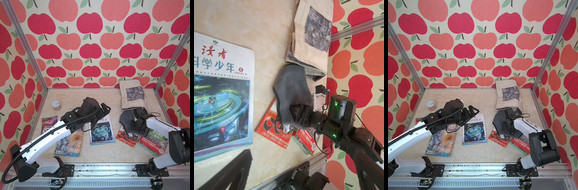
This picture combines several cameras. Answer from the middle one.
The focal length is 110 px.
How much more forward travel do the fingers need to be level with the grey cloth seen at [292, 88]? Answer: 31.4 cm
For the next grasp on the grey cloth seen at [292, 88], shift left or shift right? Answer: Left
